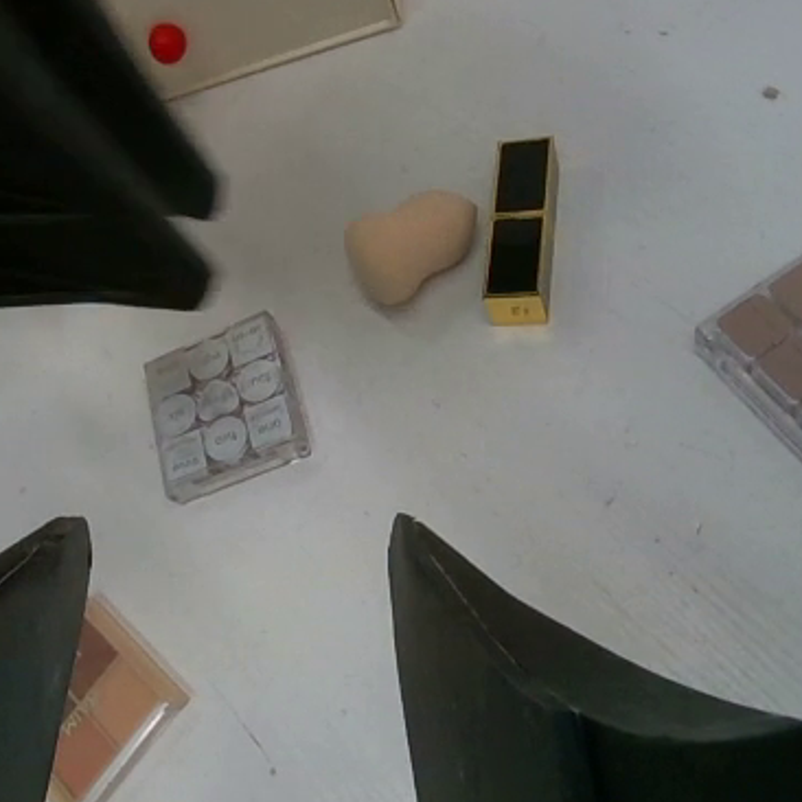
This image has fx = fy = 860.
If we cropped this photo down to only its right half, would the peach-brown palette seen at 125,695 still be in it? no
As seen from the camera, a string stretched from the red knob seen at 165,38 to the gripper would run in which direction, right or left? right
Would tapping the peach-brown palette seen at 125,695 from the left move it closer to the middle of the image? yes
Relative to the red knob seen at 165,38, is a leftward gripper move in the camera view a move away from or toward it? toward
